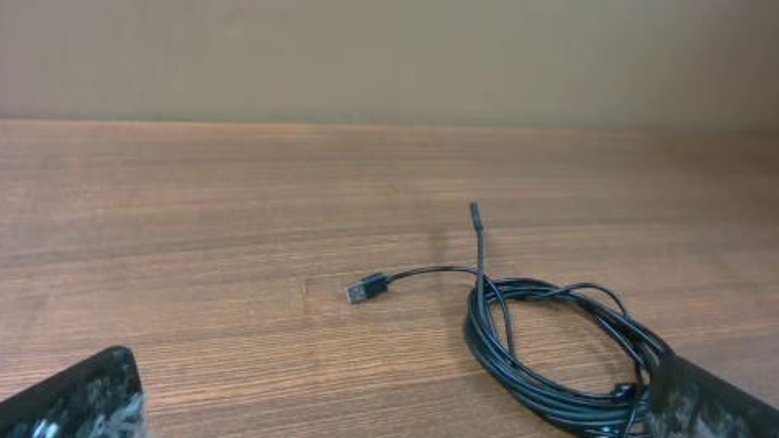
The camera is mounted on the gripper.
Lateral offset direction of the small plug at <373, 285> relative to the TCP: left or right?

Left.

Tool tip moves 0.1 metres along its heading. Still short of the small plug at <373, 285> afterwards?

Yes.

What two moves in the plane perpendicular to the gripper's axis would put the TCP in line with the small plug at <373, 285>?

0.020 metres left, 0.151 metres down.

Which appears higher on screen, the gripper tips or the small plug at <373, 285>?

The small plug at <373, 285>.

